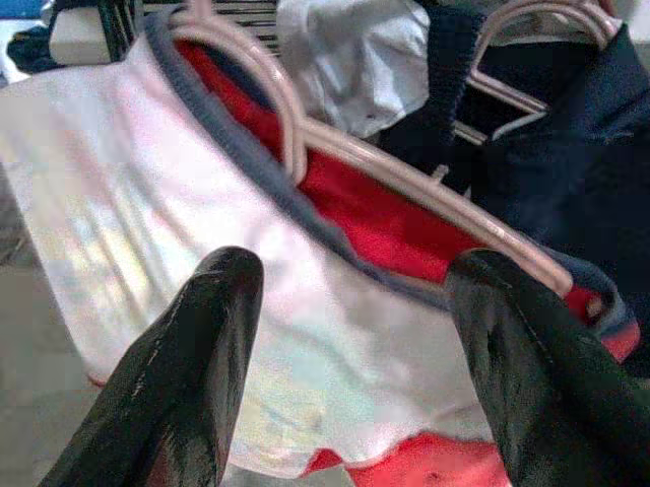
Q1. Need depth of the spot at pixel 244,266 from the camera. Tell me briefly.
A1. 8.8 cm or so.

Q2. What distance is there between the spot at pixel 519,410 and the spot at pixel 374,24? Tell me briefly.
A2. It's about 27.1 cm.

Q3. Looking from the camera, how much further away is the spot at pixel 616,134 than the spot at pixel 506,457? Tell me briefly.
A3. by 14.2 cm

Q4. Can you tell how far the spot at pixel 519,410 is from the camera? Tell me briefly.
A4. The spot at pixel 519,410 sits about 6.9 cm away.

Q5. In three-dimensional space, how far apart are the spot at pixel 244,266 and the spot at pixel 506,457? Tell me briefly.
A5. My estimate is 6.2 cm.

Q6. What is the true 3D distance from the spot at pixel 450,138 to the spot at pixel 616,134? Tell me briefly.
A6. Close to 10.0 cm.

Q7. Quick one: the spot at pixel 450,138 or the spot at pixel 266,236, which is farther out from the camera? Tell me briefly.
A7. That's the spot at pixel 450,138.

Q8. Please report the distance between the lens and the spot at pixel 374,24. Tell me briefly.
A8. It's roughly 27.6 cm from the lens.

